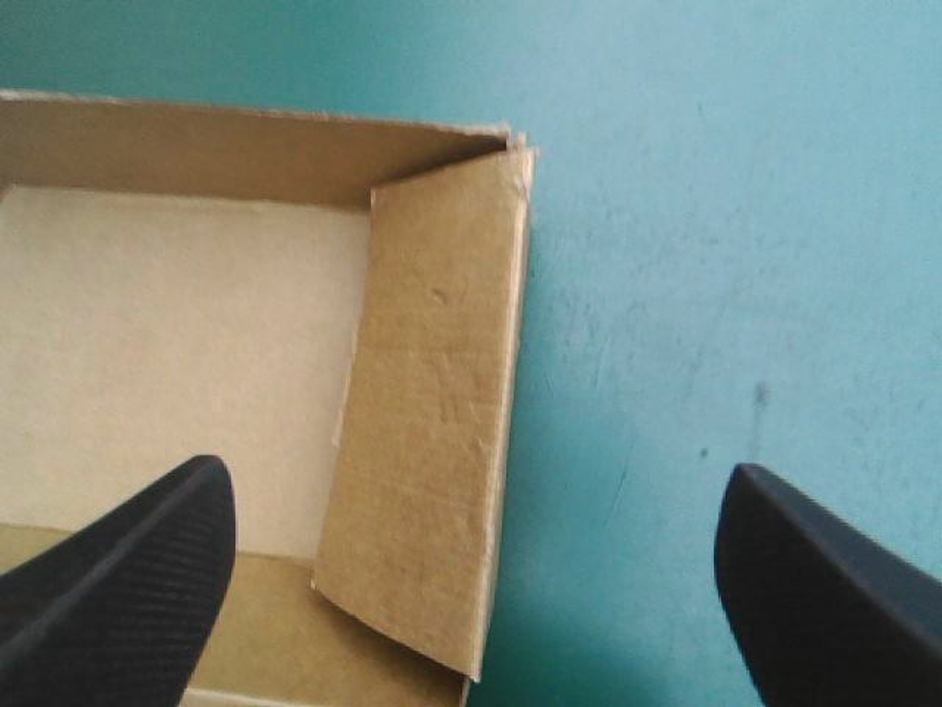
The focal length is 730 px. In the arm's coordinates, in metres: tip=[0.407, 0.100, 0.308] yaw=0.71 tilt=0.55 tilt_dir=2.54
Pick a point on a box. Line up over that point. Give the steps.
Box: pixel (280, 293)
Going straight down, the gripper lands at: (543, 467)
Gap right in the image ≈ -0.133 m
Gap up in the image ≈ 0.084 m
Image right, in the arm's axes = (cos(yaw), sin(yaw)) = (cos(0.71), sin(0.71)) = (0.758, 0.652)
Image up, in the arm's axes = (-sin(yaw), cos(yaw)) = (-0.652, 0.758)
Move = gap right * image right + gap up * image up = -0.133 * (0.758, 0.652) + 0.084 * (-0.652, 0.758) = (-0.156, -0.023) m
Target = tip + move = (0.407, 0.100) + (-0.156, -0.023) = (0.251, 0.077) m
Length of the move = sqrt((-0.156)^2 + (-0.023)^2) = 0.158 m
Lined up to begin with (within 0.02 m)? 0.158 >= 0.02, so no
